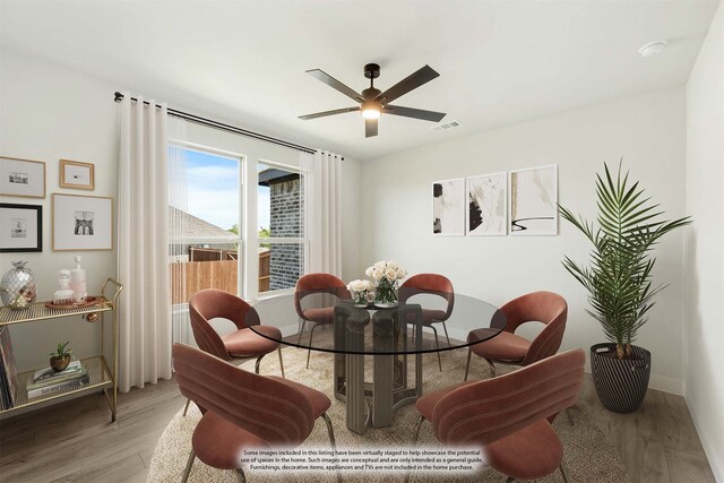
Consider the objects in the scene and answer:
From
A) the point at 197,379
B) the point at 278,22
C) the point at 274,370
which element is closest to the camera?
the point at 197,379

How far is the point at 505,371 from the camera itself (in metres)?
3.16

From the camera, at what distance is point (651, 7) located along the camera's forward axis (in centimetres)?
181

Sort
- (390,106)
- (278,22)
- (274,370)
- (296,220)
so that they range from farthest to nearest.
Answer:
(296,220), (274,370), (390,106), (278,22)

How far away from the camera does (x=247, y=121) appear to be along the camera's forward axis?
11.8ft

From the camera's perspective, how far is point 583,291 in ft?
10.5

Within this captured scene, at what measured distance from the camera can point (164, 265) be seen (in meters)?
2.95

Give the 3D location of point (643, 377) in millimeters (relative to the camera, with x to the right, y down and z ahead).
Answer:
(1992, 962, 2338)

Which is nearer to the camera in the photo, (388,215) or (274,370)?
(274,370)

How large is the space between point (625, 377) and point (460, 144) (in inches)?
113

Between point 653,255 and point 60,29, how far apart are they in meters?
4.64

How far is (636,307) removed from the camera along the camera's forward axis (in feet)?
7.74

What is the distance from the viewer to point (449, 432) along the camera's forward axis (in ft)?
4.06

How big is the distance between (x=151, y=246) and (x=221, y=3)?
201 cm

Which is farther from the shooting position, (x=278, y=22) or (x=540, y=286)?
(x=540, y=286)

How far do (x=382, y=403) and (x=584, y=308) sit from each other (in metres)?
2.27

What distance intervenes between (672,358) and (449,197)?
2571 millimetres

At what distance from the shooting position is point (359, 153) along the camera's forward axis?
4816mm

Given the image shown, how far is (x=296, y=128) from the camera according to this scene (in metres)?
3.79

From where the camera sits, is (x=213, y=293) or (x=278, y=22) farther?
(x=213, y=293)

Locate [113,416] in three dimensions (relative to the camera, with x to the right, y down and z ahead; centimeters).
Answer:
(-171, 121, 227)

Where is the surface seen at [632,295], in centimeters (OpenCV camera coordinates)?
(192, 39, 234)

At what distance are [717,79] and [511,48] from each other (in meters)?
1.12
